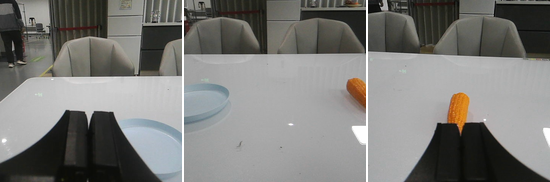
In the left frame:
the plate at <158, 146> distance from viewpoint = 41.9 cm.
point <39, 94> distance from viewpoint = 71.3 cm.
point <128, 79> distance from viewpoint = 86.7 cm.
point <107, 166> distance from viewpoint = 7.2 cm.
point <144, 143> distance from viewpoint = 43.0 cm.
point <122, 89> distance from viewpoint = 74.9 cm.
